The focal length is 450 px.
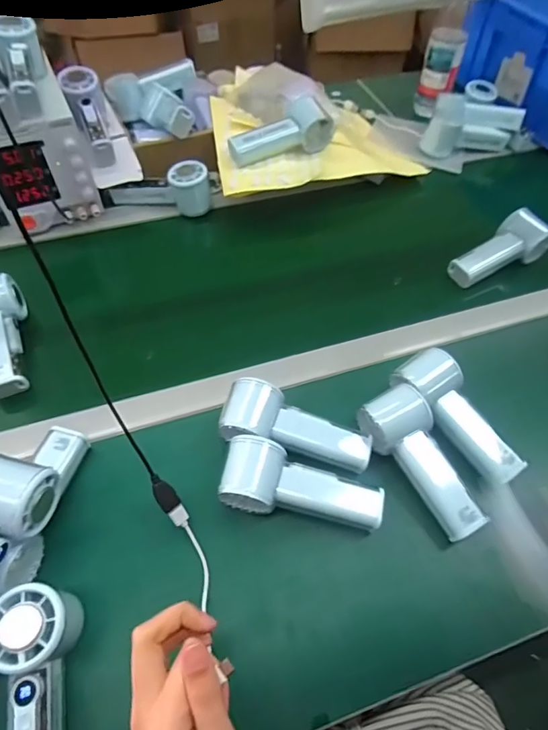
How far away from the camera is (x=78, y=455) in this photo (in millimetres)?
449

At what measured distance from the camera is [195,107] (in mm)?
770

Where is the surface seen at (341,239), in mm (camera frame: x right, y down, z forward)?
(124, -231, 830)

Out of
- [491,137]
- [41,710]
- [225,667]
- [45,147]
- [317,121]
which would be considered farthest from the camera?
[491,137]

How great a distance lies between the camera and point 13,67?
0.546 meters

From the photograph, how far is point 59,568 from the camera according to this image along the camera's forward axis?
15.93 inches

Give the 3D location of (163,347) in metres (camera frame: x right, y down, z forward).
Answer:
(-0.219, -0.034, 0.890)

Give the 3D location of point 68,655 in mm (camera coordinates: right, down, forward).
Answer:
(-164, 233, 361)

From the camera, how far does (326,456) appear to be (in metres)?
0.446

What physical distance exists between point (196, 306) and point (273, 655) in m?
0.631

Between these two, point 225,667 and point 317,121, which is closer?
point 225,667

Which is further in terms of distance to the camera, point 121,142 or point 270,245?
point 270,245

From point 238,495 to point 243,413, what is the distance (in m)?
0.079

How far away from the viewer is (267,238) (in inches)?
33.20

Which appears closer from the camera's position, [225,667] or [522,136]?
[225,667]

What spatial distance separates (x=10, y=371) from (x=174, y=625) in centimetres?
35.6

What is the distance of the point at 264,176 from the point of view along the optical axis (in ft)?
2.158

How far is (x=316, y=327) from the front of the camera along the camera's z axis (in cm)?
90.5

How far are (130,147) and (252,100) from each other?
238mm

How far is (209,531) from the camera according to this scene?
42.2cm

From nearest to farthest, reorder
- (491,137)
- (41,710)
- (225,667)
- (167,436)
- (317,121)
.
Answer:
(225,667) < (41,710) < (167,436) < (317,121) < (491,137)

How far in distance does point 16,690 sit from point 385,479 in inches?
13.44

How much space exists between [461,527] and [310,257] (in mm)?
573
